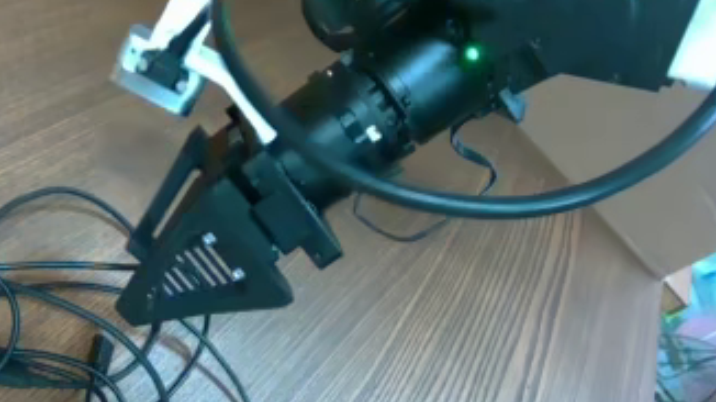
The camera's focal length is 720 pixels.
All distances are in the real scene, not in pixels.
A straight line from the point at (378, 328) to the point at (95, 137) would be 25 centimetres long.
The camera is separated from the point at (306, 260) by 54 centimetres.
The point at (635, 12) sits 28 centimetres from the camera.
